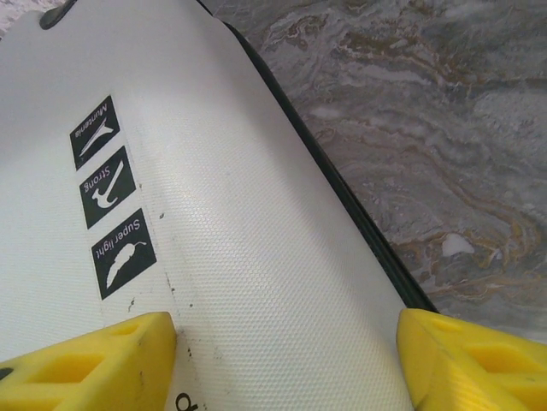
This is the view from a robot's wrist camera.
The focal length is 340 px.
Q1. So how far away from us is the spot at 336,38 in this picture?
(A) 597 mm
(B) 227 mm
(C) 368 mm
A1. (C)

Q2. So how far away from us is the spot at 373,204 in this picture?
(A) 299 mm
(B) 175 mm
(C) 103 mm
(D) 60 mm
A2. (A)

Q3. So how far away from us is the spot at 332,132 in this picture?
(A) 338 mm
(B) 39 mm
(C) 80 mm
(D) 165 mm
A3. (A)

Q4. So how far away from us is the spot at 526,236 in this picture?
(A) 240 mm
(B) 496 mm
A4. (A)

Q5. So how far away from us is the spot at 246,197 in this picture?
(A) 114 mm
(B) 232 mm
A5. (A)

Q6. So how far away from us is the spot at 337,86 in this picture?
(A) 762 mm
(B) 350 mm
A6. (B)

